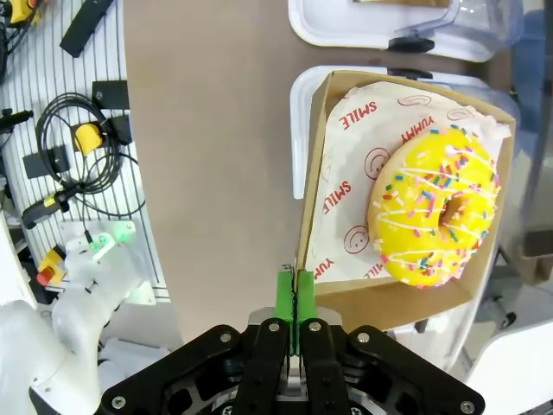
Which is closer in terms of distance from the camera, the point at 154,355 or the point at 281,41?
the point at 281,41

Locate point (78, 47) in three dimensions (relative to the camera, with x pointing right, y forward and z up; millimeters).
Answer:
(-411, 490, 344)

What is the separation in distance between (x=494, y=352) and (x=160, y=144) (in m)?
0.905

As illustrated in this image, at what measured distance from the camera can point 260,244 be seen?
1.641 feet

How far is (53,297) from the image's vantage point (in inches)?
42.82

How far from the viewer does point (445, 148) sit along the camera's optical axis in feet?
0.451

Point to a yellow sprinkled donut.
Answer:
(436, 217)

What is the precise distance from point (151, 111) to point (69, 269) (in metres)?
0.439

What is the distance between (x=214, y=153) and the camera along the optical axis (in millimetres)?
444

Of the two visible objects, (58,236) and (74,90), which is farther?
(58,236)

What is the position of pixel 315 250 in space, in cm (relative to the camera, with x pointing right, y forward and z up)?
(2.3, 18.0, -2.1)

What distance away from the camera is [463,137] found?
0.140m

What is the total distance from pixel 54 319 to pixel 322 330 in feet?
1.973

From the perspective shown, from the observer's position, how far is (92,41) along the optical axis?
0.499 meters

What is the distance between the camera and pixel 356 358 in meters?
0.092

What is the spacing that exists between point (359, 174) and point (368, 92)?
1.74 inches

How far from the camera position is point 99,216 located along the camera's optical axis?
651mm

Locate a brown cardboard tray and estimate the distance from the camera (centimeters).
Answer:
(346, 173), 16.4 centimeters

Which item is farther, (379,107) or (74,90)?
(74,90)
